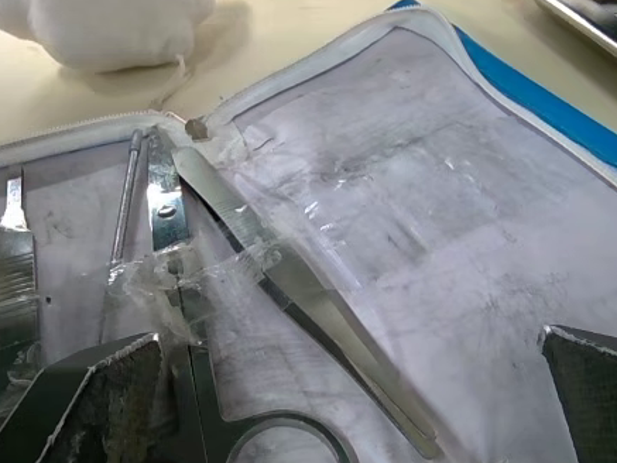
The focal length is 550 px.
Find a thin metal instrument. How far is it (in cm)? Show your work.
Pixel: (290, 278)
Endpoints: (291, 318), (325, 285)
Size in pixels = √((325 − 291)² + (318 − 285)²) = 47 px
Actual size ≈ 1.0 cm
Depth = focal length × actual size / size in pixels = 550 × 1.0 / 47 = 11.7 cm
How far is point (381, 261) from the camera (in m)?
0.12
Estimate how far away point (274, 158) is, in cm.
14.3
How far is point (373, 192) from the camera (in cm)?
13.1
